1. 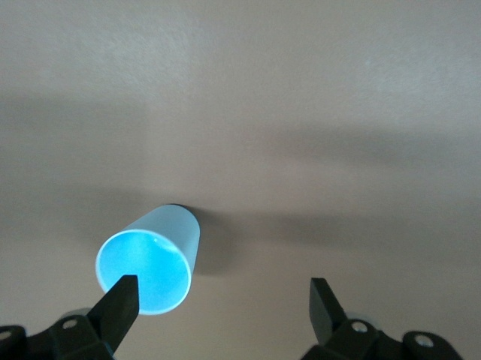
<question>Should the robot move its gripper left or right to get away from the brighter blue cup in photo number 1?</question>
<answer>Right</answer>
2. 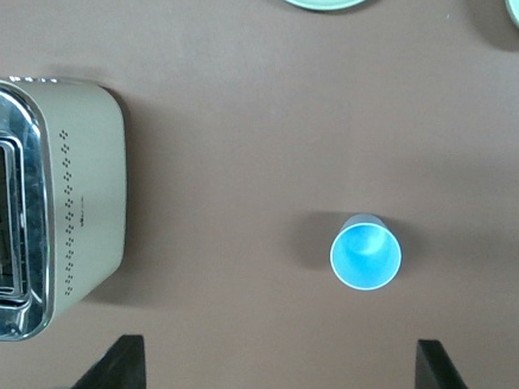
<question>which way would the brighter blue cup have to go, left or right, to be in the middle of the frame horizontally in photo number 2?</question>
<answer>Left</answer>
